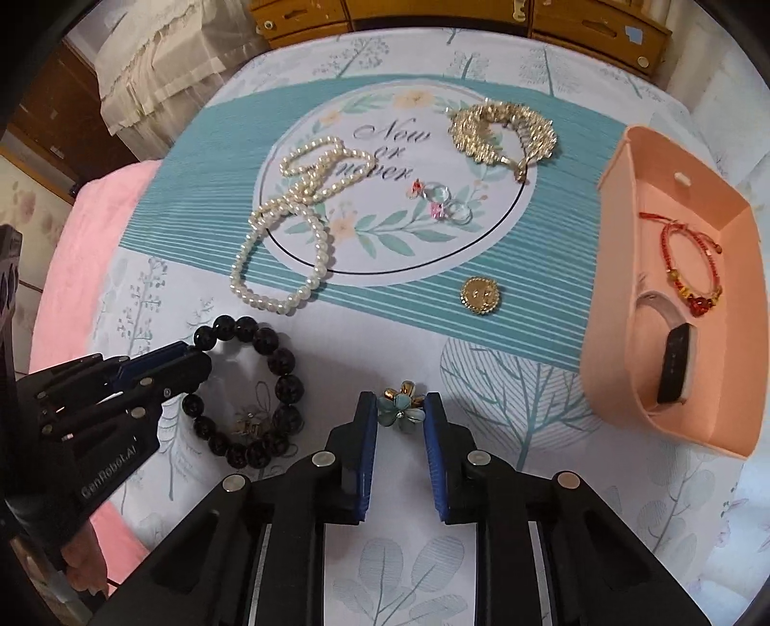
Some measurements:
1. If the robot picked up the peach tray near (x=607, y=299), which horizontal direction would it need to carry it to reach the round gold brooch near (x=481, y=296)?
Left.
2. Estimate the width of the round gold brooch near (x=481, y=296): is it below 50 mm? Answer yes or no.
Yes.
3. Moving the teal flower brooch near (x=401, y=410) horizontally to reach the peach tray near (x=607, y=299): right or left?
Right.
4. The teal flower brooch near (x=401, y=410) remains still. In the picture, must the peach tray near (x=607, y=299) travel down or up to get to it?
Down.
